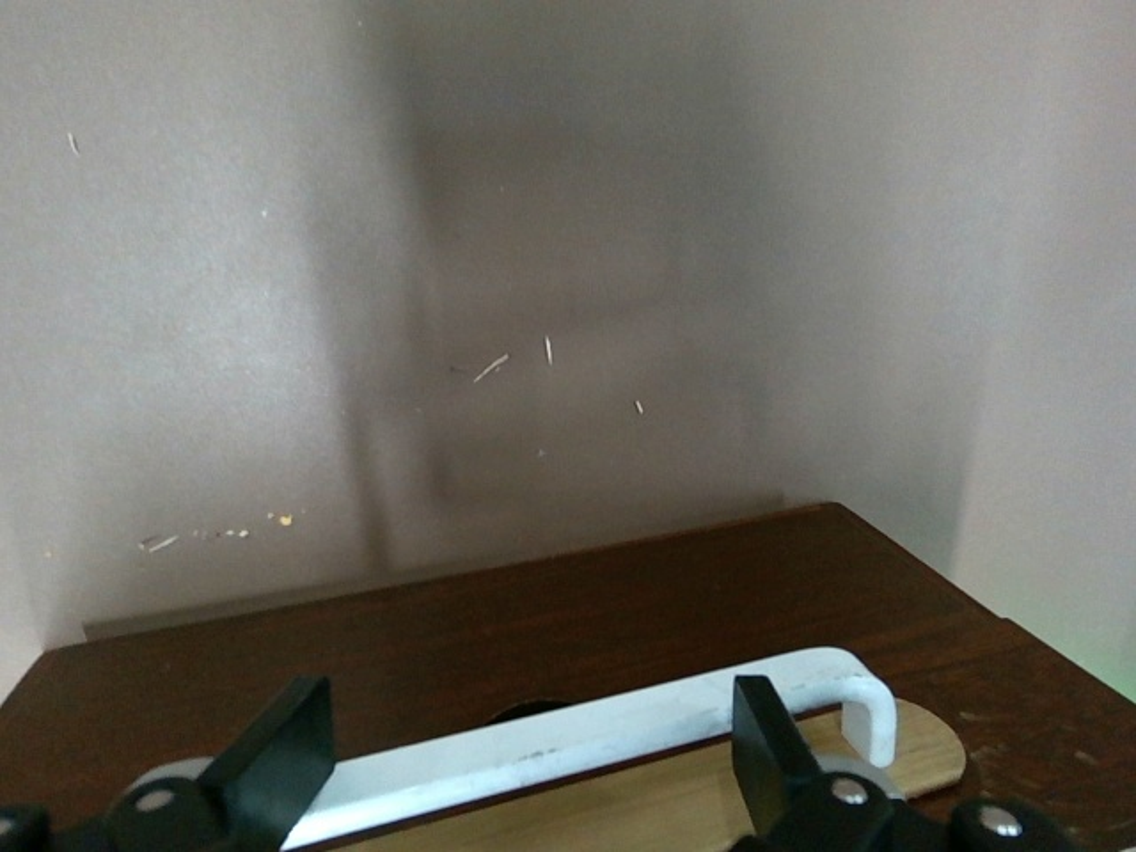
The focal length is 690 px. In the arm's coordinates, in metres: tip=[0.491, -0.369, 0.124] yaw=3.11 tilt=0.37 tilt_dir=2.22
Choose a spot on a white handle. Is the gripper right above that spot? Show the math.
White handle: at (604, 735)
Spot straight below the gripper: (530, 693)
Gap right in the picture ≈ 0.014 m
Gap up in the picture ≈ -0.001 m
Picture right, in the arm's axes = (cos(yaw), sin(yaw)) = (cos(3.11), sin(3.11)) = (-1.000, 0.032)
Picture up, in the arm's axes = (-sin(yaw), cos(yaw)) = (-0.032, -1.000)
Move = gap right * picture right + gap up * picture up = 0.014 * (-1.000, 0.032) + (-0.001) * (-0.032, -1.000) = (-0.014, 0.001) m
Goal = tip + move = (0.491, -0.369) + (-0.014, 0.001) = (0.477, -0.368) m
Length of the move = sqrt((-0.014)^2 + 0.001^2) = 0.014 m
Lined up (within 0.02 m)? 0.014 < 0.02, so yes
